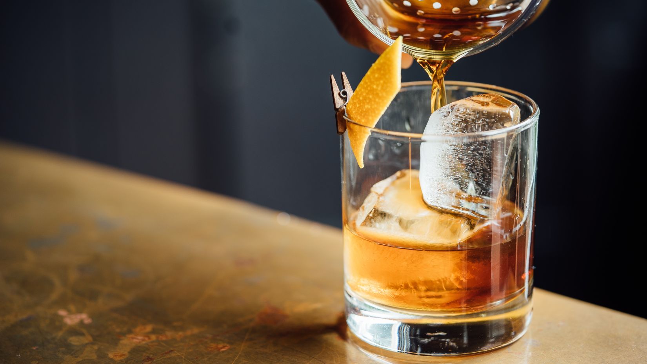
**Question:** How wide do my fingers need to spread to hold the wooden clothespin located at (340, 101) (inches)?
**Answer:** Looks like 0.3 inches.

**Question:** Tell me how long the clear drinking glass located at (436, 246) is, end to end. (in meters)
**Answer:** About 0.117 meters, I think.

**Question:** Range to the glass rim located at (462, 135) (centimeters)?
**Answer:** I'd estimate 41.8 centimeters.

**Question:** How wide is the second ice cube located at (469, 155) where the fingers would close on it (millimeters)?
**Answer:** That'd be about 51 millimeters.

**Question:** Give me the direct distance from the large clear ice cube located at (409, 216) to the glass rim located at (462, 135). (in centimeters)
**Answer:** Around 4.5 centimeters.

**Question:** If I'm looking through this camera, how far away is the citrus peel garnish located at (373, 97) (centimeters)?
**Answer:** Approximately 44.0 centimeters.

